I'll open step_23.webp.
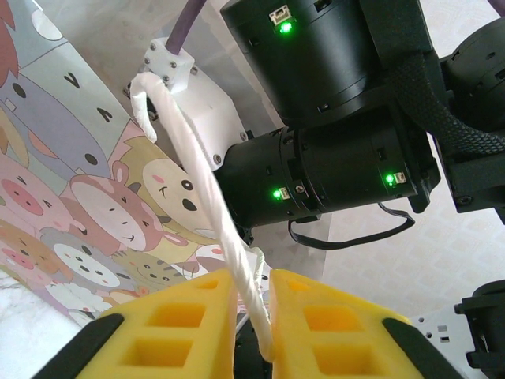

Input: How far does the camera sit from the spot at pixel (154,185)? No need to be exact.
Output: 5 inches
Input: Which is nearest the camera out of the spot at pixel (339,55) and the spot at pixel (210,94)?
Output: the spot at pixel (339,55)
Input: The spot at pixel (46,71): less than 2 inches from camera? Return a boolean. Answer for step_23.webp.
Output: false
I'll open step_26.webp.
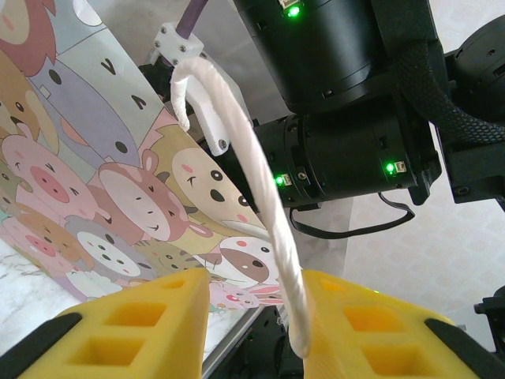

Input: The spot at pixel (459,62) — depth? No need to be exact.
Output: 6 inches
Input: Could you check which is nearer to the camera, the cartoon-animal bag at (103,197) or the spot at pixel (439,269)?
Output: the cartoon-animal bag at (103,197)
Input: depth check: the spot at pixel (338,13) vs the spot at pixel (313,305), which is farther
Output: the spot at pixel (338,13)
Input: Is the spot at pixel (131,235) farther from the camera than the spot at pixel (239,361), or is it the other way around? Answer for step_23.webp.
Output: the spot at pixel (239,361)
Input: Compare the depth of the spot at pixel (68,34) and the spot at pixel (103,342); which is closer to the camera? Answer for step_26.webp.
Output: the spot at pixel (103,342)
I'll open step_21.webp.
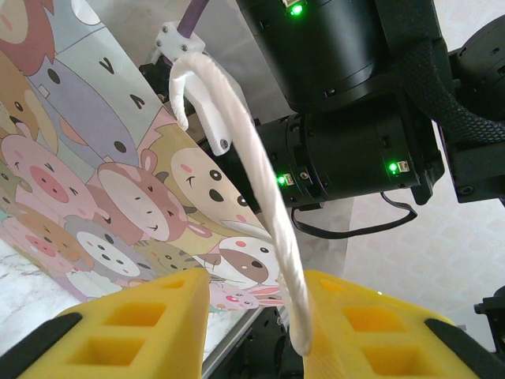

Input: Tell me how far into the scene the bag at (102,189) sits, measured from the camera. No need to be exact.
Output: 6 inches
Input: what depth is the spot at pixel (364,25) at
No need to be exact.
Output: 5 inches
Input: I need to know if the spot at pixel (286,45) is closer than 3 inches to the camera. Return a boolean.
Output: false
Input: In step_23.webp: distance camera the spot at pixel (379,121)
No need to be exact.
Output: 5 inches
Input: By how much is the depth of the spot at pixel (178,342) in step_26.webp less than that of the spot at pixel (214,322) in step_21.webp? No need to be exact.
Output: 15 inches
